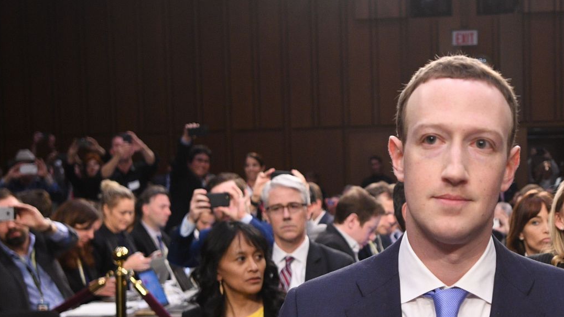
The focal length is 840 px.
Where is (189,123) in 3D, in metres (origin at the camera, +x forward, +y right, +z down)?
(13.05, -1.34, -0.50)

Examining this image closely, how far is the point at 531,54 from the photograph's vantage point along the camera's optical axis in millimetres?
12309

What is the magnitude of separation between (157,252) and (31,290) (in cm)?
89

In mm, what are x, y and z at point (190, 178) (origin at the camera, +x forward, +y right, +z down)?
(8600, -878, 208)

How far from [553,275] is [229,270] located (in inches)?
74.8

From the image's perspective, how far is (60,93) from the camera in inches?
546

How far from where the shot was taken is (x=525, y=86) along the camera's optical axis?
40.3 ft

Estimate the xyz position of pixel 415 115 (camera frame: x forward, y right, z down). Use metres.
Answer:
(1.31, 0.21, -0.07)

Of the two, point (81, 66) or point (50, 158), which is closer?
point (50, 158)

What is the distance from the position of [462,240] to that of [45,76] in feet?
43.6

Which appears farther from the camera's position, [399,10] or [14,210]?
[399,10]

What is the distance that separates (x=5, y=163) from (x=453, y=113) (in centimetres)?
1367

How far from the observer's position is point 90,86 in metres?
13.8

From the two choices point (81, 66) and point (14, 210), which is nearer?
point (14, 210)

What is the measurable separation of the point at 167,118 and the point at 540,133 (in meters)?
5.72

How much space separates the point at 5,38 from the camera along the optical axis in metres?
14.1

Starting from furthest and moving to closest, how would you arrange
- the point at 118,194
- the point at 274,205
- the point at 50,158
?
the point at 50,158
the point at 118,194
the point at 274,205

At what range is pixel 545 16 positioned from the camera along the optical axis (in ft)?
40.3

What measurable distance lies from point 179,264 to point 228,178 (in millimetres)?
719

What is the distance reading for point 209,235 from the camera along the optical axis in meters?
3.24

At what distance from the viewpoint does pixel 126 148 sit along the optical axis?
27.7ft

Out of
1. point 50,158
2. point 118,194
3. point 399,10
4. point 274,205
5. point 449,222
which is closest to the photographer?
point 449,222

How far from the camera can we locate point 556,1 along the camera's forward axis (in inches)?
479
